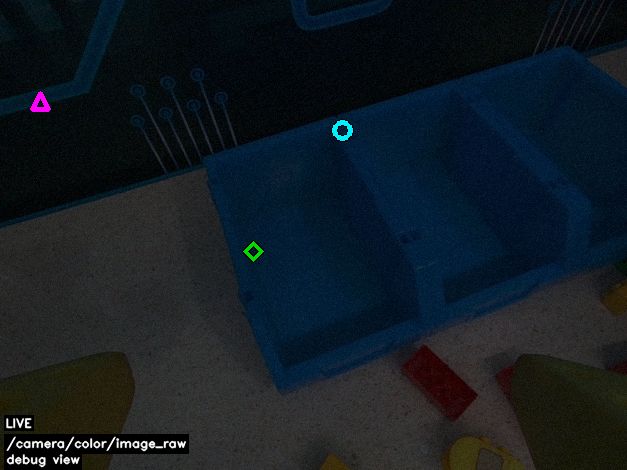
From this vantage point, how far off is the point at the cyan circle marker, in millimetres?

Its depth is about 410 mm.

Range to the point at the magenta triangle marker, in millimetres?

Close to 431 mm.

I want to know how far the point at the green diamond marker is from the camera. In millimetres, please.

I'd say 465 mm.

